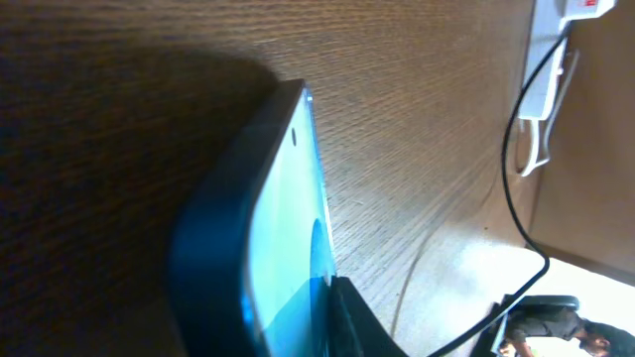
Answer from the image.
Tell me the distance from the camera to point x=364, y=31.
A: 12.0 centimeters
B: 6.7 centimeters
Answer: A
quick check: point x=595, y=158 or point x=146, y=232 closer to cam?
A: point x=146, y=232
B: point x=595, y=158
Answer: A
What's the range from the camera to point x=571, y=221?
A: 50.3 centimeters
B: 35.1 centimeters
C: 72.1 centimeters
Answer: C
distance camera point x=353, y=213
A: 13.7 centimeters
B: 6.4 centimeters
Answer: A
How far off is point x=135, y=121 from whoever took this picture?
A: 12.0 centimeters
B: 6.7 centimeters
C: 2.0 centimeters
D: 3.7 centimeters
Answer: B
Q: distance between point x=353, y=213 and point x=111, y=16?
A: 3.9 centimeters
B: 6.4 centimeters
C: 10.5 centimeters
D: 2.4 centimeters
Answer: C
